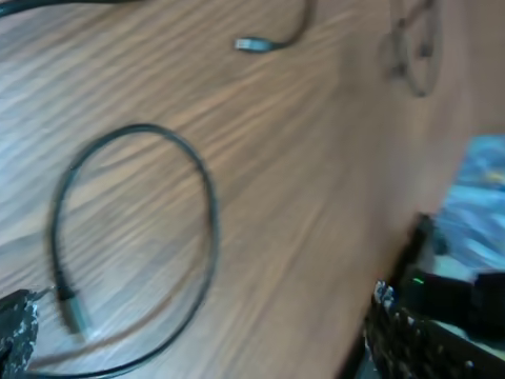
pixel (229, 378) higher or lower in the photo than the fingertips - Lower.
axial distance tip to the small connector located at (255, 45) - 23.9 cm.
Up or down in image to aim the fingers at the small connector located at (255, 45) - Up.
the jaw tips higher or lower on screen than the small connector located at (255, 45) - Lower.
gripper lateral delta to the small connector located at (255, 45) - Right: 4.1 cm.
